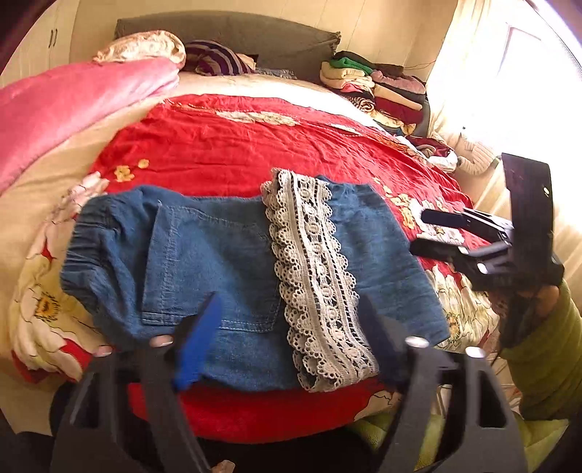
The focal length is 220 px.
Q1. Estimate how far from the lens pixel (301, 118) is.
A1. ~56.2cm

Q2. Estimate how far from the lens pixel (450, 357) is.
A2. ~6.1cm

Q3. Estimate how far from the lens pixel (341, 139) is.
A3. ~49.4cm

